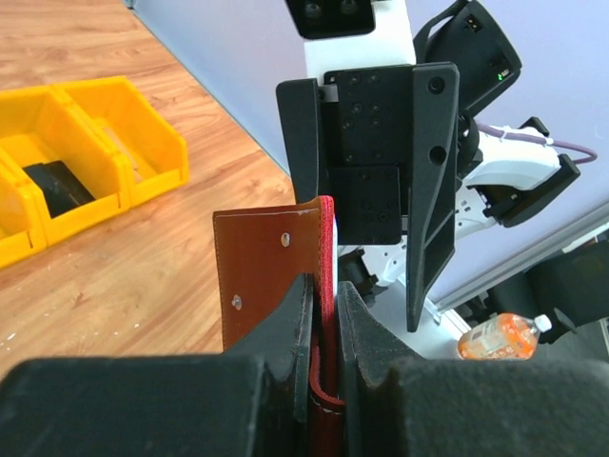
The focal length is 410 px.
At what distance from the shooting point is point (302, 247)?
0.142 metres

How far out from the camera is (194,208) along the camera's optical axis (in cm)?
68.8

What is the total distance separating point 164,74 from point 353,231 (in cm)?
73.9

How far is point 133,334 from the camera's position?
513mm

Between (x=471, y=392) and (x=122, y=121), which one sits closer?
(x=471, y=392)

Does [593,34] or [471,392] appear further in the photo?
[593,34]

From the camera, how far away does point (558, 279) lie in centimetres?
238.8

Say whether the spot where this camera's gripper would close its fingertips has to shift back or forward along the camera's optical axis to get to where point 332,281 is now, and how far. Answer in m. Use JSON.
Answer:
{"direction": "back", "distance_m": 0.026}

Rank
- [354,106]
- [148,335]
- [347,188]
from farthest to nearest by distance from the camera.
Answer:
1. [148,335]
2. [347,188]
3. [354,106]

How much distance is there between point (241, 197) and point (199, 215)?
0.357 ft

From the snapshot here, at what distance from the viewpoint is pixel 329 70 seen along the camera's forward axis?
216mm

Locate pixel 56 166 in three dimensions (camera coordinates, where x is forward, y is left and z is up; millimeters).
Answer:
(573, 334, 84)

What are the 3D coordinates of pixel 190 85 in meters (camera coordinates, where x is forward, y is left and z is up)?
(0.875, 0.236, 0.299)

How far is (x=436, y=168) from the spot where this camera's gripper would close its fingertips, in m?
0.083

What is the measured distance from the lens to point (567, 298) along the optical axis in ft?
7.451

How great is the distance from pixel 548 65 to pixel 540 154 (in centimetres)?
35.5

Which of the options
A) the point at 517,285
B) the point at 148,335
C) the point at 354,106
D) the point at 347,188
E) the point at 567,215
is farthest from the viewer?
the point at 517,285

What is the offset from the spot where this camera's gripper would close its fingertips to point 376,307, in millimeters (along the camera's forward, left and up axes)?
(684, -139, -143)

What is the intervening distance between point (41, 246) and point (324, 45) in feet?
1.367

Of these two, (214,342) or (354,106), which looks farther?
(214,342)

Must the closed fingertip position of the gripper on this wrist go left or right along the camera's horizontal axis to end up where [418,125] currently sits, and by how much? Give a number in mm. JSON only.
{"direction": "right", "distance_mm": 45}

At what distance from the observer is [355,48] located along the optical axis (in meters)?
0.210

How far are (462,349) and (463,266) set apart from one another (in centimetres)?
19.0

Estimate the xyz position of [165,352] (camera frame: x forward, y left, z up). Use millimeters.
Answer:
(523, 174, -155)

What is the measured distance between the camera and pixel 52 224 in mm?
479

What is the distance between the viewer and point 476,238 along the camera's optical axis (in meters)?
0.865

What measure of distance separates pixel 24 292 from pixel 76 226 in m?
0.091
